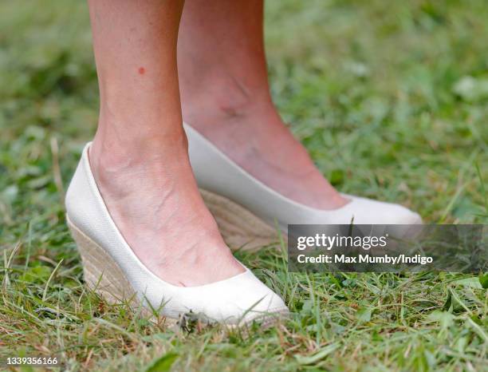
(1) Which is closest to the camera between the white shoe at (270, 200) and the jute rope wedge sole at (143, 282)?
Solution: the jute rope wedge sole
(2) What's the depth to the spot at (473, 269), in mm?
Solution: roughly 913 millimeters
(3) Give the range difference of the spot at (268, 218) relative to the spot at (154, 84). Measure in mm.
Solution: roughly 193 millimeters
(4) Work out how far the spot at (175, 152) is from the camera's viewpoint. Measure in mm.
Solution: roughly 870 millimeters
